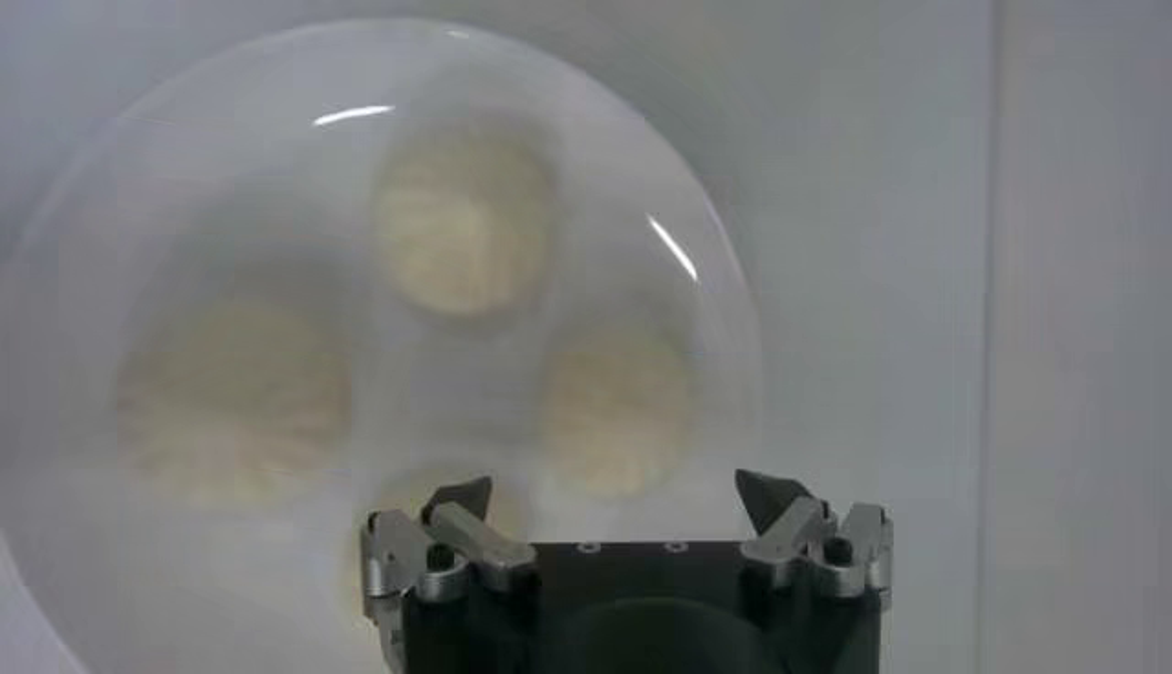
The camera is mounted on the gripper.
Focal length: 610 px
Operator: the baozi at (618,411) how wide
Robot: 7.9 cm
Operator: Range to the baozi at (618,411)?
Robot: 30.2 cm
